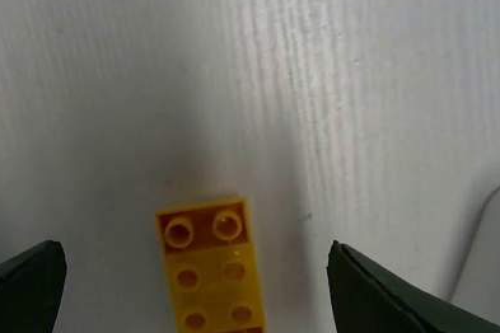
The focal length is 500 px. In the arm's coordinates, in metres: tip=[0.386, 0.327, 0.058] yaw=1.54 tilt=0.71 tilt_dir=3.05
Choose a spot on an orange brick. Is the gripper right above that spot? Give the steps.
Orange brick: at (211, 282)
Going straight down, the gripper lands at: (195, 237)
Error right in the image ≈ 0.005 m
Error up in the image ≈ -0.016 m
Image right, in the arm's axes = (cos(yaw), sin(yaw)) = (cos(1.54), sin(1.54)) = (0.031, 1.000)
Image up, in the arm's axes = (-sin(yaw), cos(yaw)) = (-1.000, 0.031)
Move = error right × image right + error up × image up = 0.005 × (0.031, 1.000) + (-0.016) × (-1.000, 0.031) = (0.016, 0.005) m
Goal = tip + move = (0.386, 0.327) + (0.016, 0.005) = (0.402, 0.332) m
Length of the move = √(0.016² + 0.005²) = 0.017 m
Lined up (within 0.02 m)? 0.017 < 0.02, so yes
